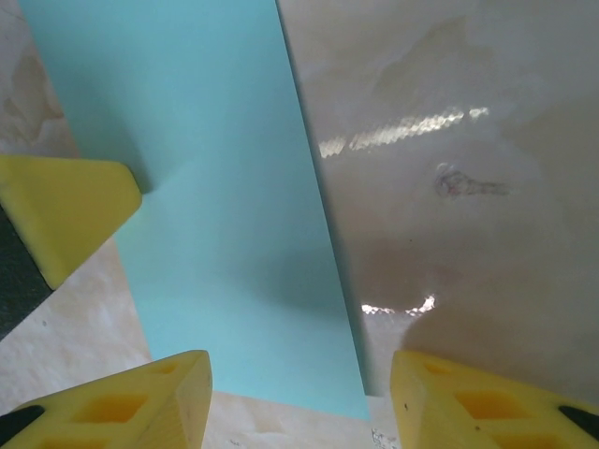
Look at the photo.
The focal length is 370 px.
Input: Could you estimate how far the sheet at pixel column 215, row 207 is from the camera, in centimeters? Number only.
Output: 11.0
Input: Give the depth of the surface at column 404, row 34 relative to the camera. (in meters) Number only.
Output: 0.072
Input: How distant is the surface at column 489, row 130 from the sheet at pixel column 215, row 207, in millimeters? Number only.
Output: 75
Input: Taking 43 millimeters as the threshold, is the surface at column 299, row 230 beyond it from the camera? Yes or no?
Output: Yes
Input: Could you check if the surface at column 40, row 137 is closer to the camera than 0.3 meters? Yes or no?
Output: Yes
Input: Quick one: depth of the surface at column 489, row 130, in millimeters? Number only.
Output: 69
